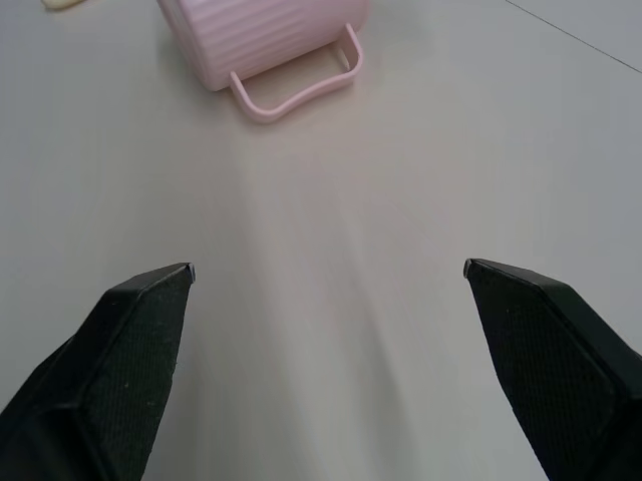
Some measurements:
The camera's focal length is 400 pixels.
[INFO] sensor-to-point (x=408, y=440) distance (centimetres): 15.2
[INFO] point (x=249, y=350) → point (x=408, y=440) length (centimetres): 7.4
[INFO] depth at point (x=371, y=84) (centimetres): 24.9
